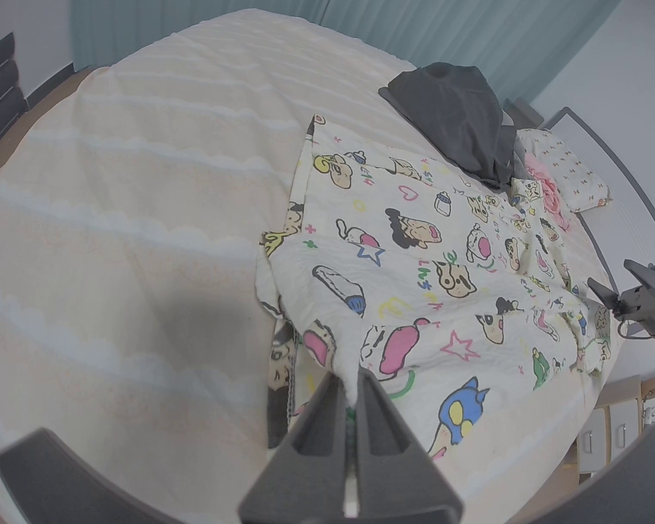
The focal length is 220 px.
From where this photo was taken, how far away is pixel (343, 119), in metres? 0.257 metres
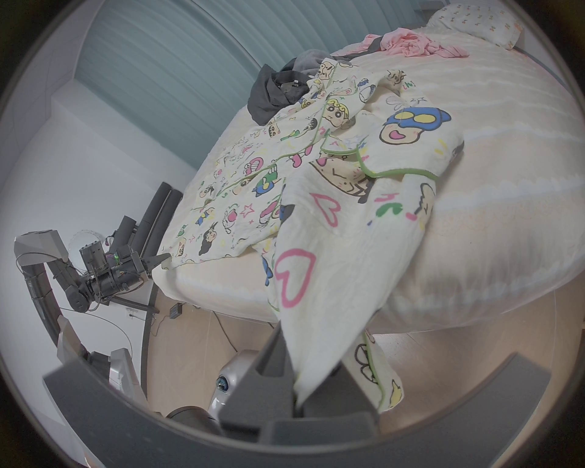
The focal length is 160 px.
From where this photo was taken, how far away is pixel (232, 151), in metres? 0.458 metres
